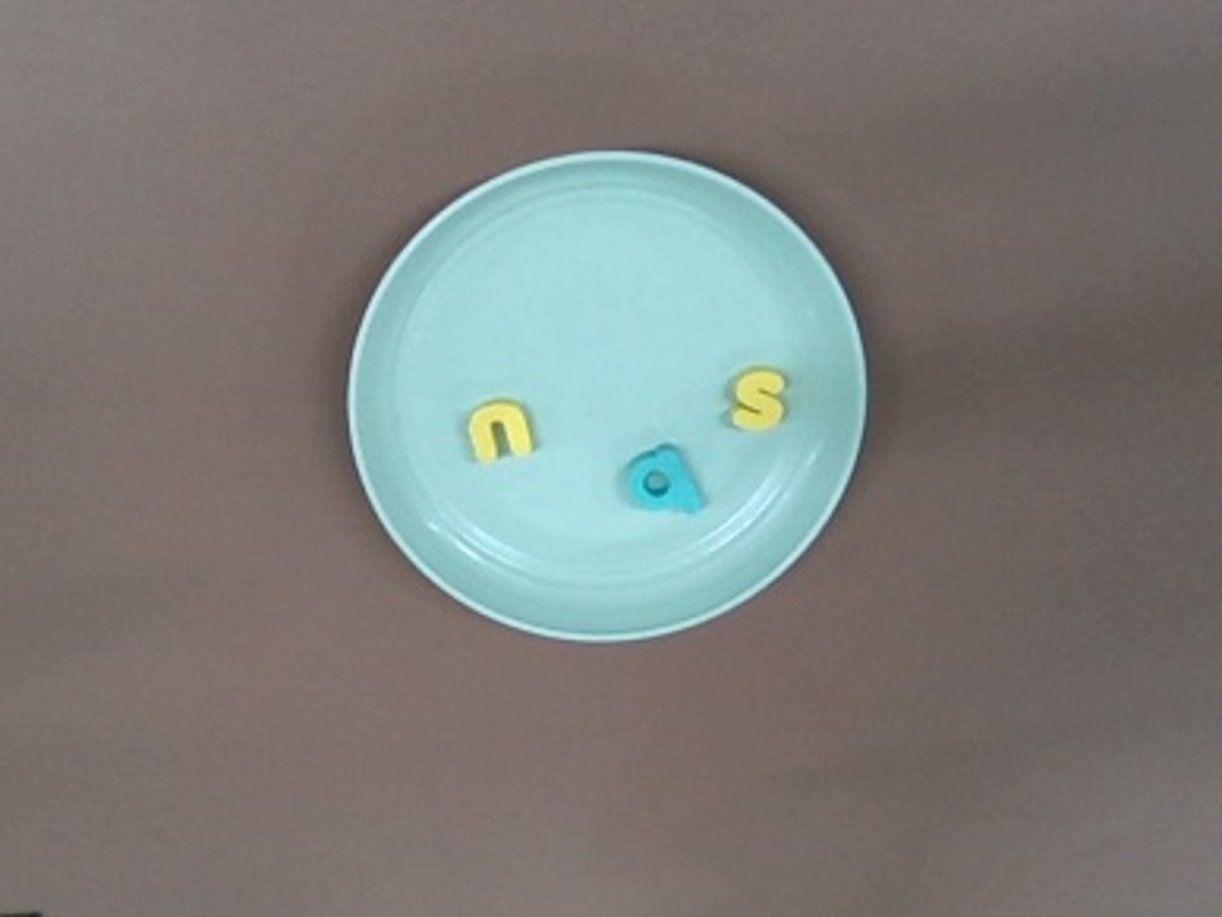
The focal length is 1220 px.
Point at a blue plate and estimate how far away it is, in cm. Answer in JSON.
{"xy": [612, 392], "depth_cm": 48.9}
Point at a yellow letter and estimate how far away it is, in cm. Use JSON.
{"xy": [502, 420], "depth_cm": 49.0}
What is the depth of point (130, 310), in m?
0.48
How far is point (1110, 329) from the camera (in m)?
0.48
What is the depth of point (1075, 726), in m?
0.55
